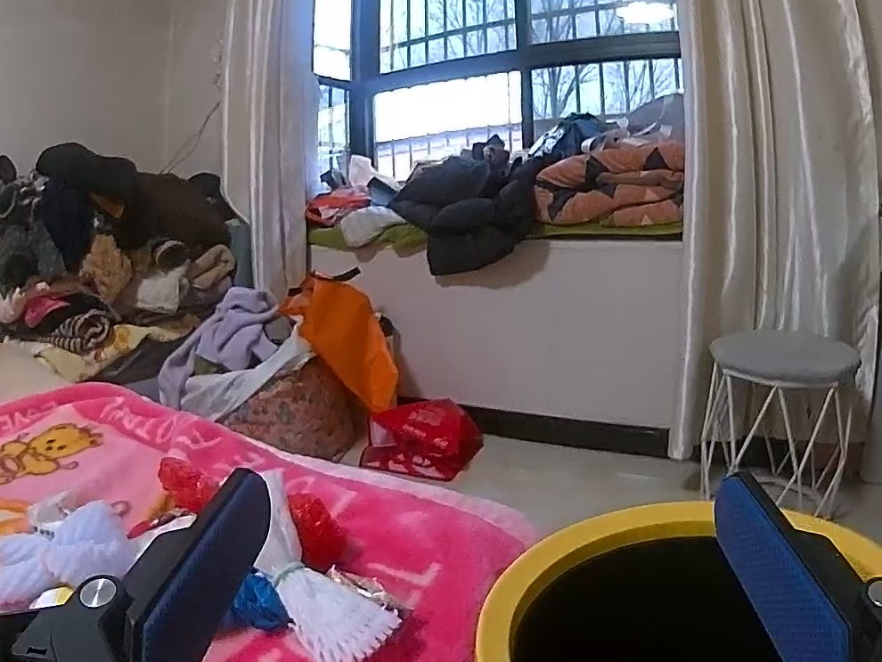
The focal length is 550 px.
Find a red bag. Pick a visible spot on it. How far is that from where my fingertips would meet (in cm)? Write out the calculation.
Where the fingertips would meet: pixel (499, 475), depth ≈ 12.9 cm
Red bag: pixel (422, 435), depth ≈ 159.6 cm
Ahead = object depth - fingertip depth = 159.6 - 12.9 = 146.7 cm
Right of the fingertips ≈ -21.5 cm
Down from the fingertips ≈ 29.2 cm
Total distance = sqrt(ahead^2 + right^2 + down^2) = sqrt(146.7^2 + (-21.5)^2 + 29.2^2) = 151.1 cm
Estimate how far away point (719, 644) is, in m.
0.339
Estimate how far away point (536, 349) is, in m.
1.686
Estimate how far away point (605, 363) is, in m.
1.593
